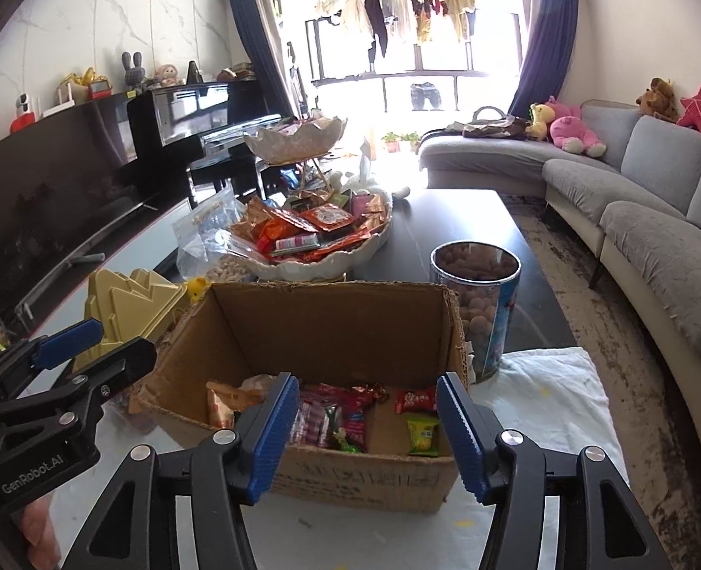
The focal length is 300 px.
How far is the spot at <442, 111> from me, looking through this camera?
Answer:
341 cm
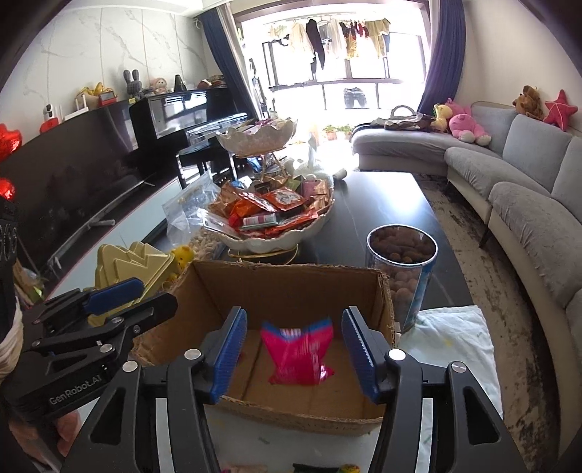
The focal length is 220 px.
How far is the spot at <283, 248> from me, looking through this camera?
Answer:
39 cm
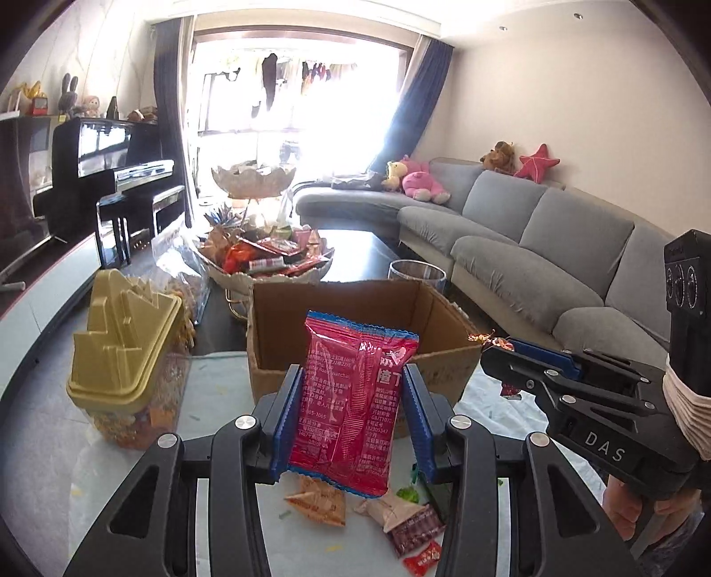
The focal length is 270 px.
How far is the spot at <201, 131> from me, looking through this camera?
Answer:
299 cm
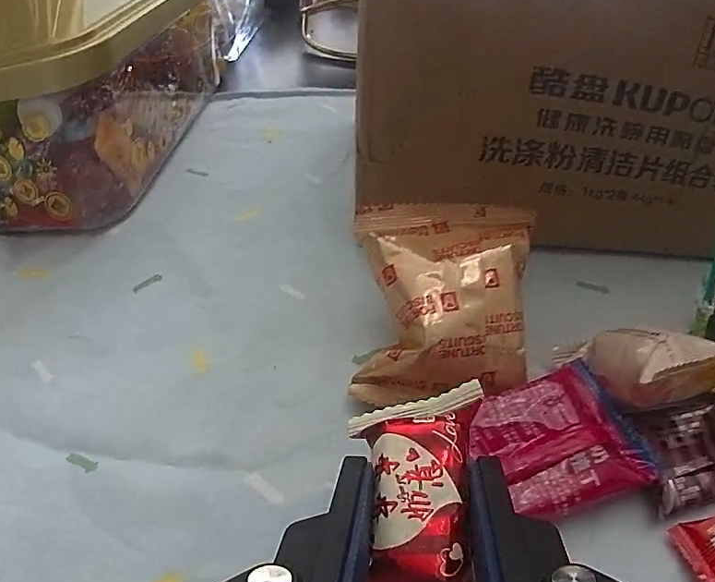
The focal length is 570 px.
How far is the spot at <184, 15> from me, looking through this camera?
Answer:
33 cm
